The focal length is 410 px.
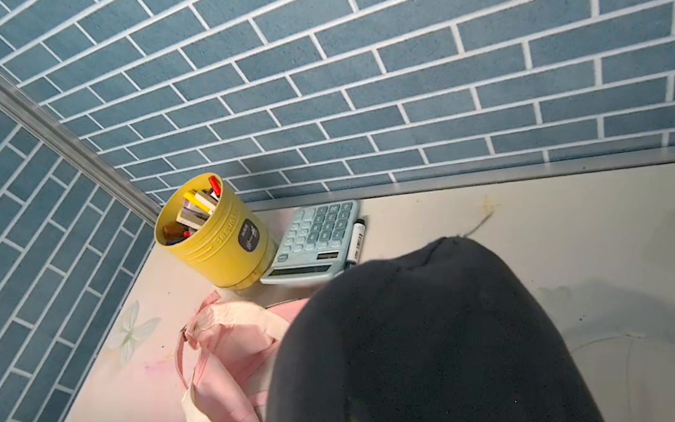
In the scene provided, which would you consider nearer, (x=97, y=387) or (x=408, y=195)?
(x=408, y=195)

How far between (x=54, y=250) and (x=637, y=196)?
2.956 feet

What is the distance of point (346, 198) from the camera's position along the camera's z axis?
2.241 feet

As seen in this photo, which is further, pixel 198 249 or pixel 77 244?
pixel 77 244

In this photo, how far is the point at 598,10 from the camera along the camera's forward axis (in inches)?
15.20

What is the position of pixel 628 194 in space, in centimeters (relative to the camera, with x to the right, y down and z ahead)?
(32.6, -1.9, 46.7)

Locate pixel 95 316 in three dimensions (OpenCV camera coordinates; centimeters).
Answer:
(-46.9, 18.8, 80.9)

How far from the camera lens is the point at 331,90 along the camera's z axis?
1.759 feet

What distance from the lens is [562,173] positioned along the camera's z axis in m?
0.529

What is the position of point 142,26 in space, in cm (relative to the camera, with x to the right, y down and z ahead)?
(-25.4, -22.5, 51.8)

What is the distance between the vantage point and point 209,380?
491mm

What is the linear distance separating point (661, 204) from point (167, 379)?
0.677 metres

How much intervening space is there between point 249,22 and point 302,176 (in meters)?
0.276

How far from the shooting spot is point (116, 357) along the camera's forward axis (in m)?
0.725

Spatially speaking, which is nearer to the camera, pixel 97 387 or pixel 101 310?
pixel 97 387

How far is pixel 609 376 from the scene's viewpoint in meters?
0.309

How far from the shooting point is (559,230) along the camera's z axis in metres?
0.481

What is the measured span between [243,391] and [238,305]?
10.3cm

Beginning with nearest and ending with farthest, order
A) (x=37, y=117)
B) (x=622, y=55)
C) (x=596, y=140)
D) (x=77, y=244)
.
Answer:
(x=622, y=55) < (x=596, y=140) < (x=37, y=117) < (x=77, y=244)

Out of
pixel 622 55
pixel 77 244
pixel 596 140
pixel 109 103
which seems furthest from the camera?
pixel 77 244

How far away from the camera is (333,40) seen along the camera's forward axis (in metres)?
0.475

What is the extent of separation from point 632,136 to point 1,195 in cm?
94.2

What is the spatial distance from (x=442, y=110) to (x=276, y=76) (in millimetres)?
222
